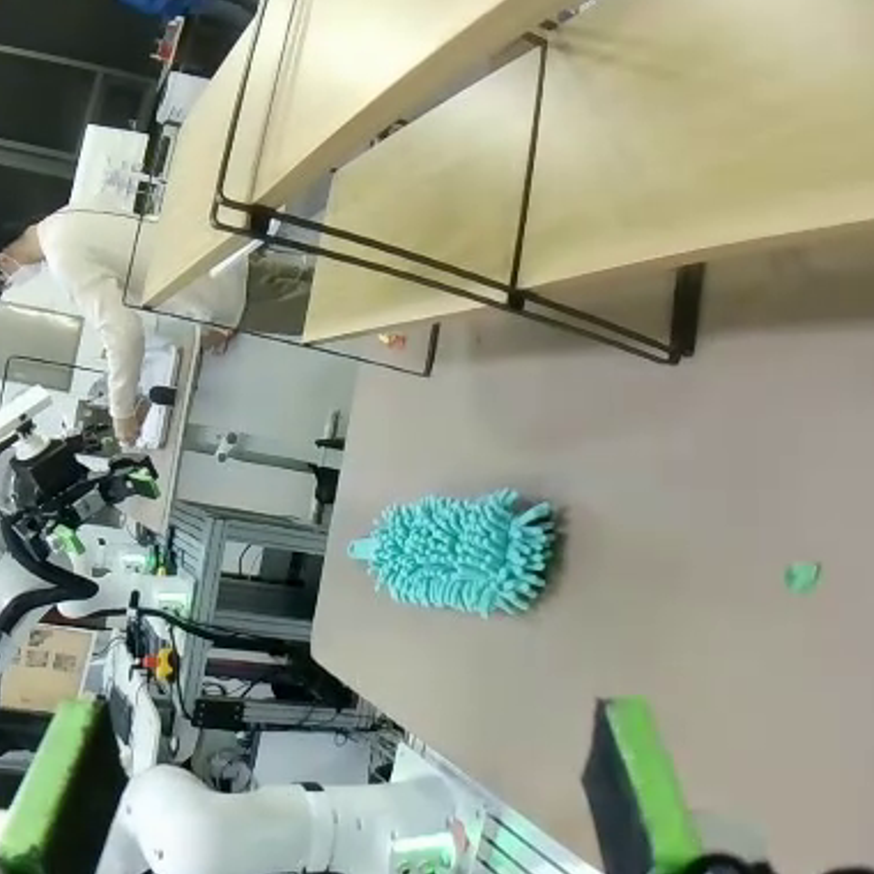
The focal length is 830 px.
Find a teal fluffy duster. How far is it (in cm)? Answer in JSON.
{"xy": [470, 555], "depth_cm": 73.0}
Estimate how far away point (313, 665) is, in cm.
250.9
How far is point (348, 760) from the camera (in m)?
2.42
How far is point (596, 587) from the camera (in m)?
0.63
